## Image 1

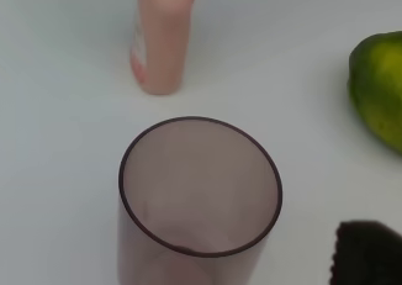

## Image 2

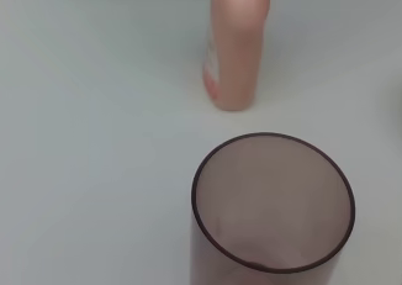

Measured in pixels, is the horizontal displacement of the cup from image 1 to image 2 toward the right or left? right
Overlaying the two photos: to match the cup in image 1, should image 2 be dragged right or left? left
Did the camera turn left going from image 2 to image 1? no
